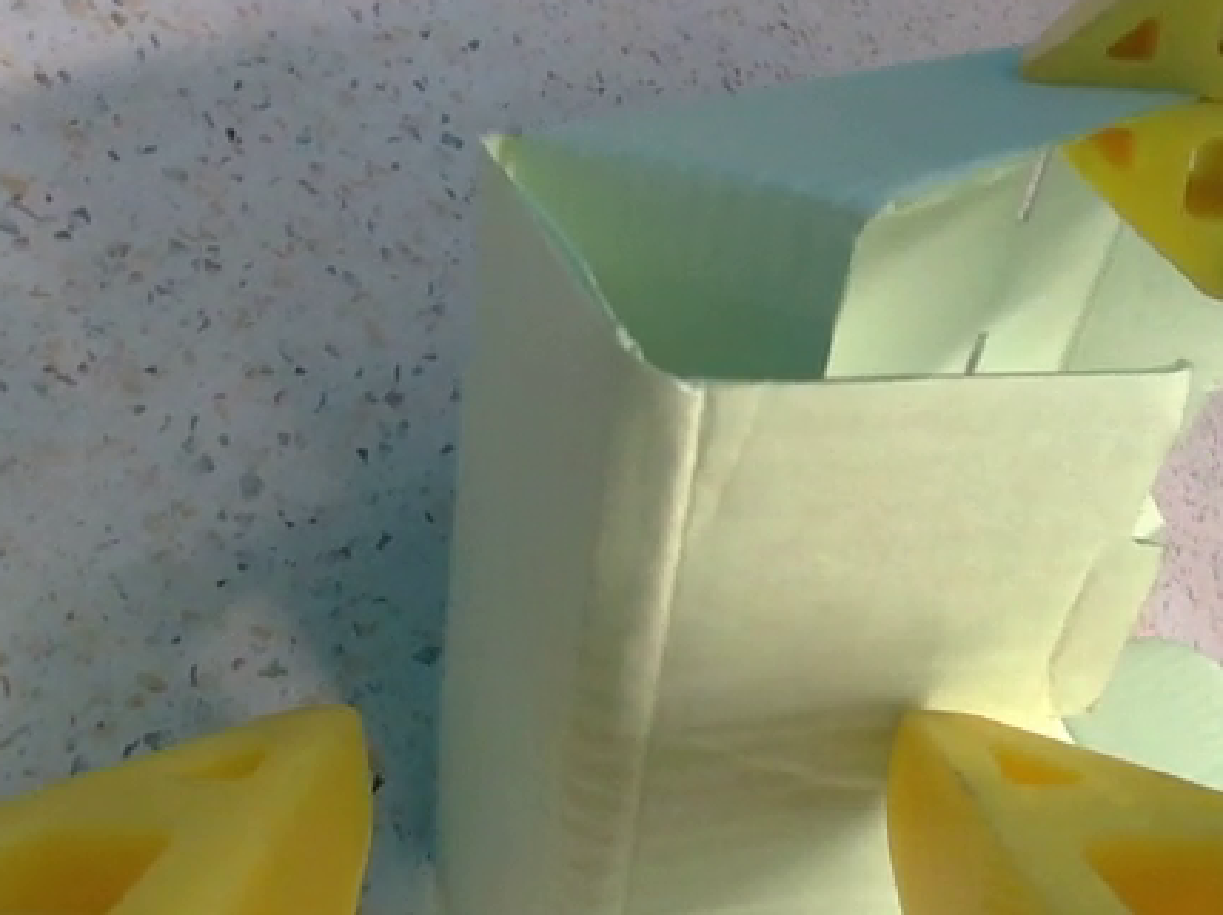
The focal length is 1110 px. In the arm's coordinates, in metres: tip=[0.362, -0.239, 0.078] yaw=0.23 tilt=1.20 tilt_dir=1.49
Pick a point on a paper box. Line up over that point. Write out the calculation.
Paper box: at (816, 562)
Going straight down, the gripper lands at: (627, 768)
Gap right in the image ~ -0.002 m
Gap up in the image ~ 0.011 m
Image right, in the arm's axes = (cos(yaw), sin(yaw)) = (cos(0.23), sin(0.23)) = (0.974, 0.228)
Image up, in the arm's axes = (-sin(yaw), cos(yaw)) = (-0.228, 0.974)
Move = gap right * image right + gap up * image up = -0.002 * (0.974, 0.228) + 0.011 * (-0.228, 0.974) = (-0.004, 0.010) m
Goal = tip + move = (0.362, -0.239) + (-0.004, 0.010) = (0.358, -0.229) m
Distance to move = sqrt((-0.004)**2 + 0.010**2) = 0.011 m
Lined up before the move (within 0.02 m)? 0.011 < 0.02, so yes
